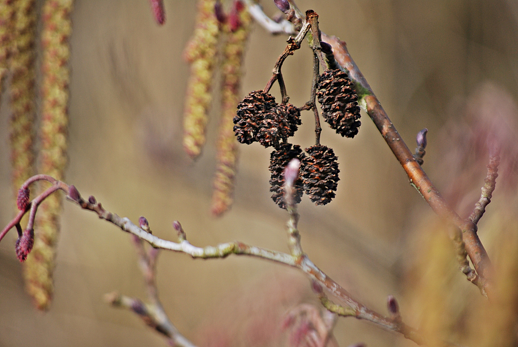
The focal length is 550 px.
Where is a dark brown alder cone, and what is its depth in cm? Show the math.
Location: (339, 102)
Edges: (329, 70), (350, 137)
Size in pixels = √((350 - 329)² + (137 - 70)²) = 70 px
True size ≈ 1.7 cm
Distance = focal length · true size / size in pixels = 550 · 1.7 / 70 = 13.4 cm
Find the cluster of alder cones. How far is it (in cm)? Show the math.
Location: (284, 127)
Edges: (270, 190), (344, 72)
Size in pixels = √((344 - 270)² + (190 - 72)²) = 139 px
True size ≈ 3.4 cm
Distance = focal length · true size / size in pixels = 550 · 3.4 / 139 = 13.5 cm
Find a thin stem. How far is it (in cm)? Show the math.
Location: (314, 97)
Edges: (313, 53), (317, 145)
Size in pixels = √((317 - 313)² + (145 - 53)²) = 92 px
True size ≈ 2.2 cm
Distance = focal length · true size / size in pixels = 550 · 2.2 / 92 = 13.2 cm
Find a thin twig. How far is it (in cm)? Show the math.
Location: (486, 189)
Edges: (475, 224), (497, 153)
Size in pixels = √((497 - 475)² + (224 - 153)²) = 74 px
True size ≈ 2.0 cm
Distance = focal length · true size / size in pixels = 550 · 2.0 / 74 = 14.9 cm
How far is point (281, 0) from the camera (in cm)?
13.2
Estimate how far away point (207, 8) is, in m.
0.207
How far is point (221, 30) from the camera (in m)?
0.207
